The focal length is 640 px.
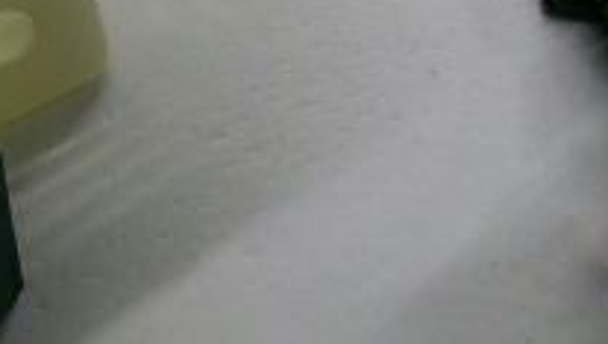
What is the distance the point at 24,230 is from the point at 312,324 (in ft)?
0.154

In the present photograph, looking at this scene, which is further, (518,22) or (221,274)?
(518,22)

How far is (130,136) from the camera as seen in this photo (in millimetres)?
105

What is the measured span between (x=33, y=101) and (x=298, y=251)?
0.157ft

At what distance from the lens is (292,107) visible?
10.9 cm

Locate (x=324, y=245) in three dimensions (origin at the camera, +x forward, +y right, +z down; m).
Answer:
(0.099, 0.003, 0.011)

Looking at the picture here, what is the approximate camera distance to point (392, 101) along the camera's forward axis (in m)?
0.111

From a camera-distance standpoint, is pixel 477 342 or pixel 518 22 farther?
pixel 518 22

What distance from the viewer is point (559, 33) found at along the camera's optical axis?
0.119 m

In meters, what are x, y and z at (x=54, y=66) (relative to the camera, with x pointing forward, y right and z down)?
(0.096, -0.038, -0.016)

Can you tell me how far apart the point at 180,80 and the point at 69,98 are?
1.9 cm

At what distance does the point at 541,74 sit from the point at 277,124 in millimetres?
48

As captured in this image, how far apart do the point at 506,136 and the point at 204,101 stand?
5.2 centimetres

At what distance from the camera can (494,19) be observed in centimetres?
12.0

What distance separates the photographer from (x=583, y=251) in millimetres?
101

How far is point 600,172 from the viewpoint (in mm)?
107

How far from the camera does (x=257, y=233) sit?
0.099 m

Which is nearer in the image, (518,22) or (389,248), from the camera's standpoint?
(389,248)

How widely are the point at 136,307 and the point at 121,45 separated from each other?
0.047 m

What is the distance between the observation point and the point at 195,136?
0.106 meters

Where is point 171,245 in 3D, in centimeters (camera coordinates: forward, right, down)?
(9.8, -2.1, 1.1)
